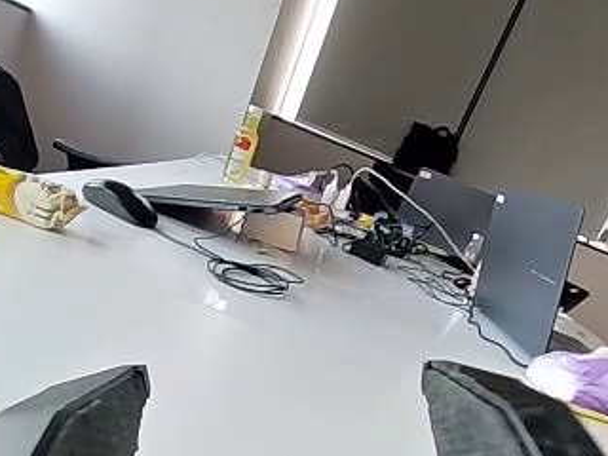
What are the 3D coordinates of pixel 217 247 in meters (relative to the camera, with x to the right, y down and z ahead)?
(-0.120, 0.028, 0.800)

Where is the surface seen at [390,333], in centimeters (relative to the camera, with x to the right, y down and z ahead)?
(10.9, 13.2, 71.6)

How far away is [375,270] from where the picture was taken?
1.134m

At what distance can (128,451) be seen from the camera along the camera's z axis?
0.285ft

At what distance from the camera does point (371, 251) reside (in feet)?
3.969

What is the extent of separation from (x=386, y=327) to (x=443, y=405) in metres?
0.667

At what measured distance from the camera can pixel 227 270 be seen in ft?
2.280

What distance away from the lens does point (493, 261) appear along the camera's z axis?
3.666 ft

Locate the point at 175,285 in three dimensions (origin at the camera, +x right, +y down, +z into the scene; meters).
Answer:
(-0.128, 0.058, 0.569)

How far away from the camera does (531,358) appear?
885 millimetres

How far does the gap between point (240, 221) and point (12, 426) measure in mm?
925

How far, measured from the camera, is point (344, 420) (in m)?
0.414

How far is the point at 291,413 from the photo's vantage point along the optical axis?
39.0 cm

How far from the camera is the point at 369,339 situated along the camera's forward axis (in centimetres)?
66.1
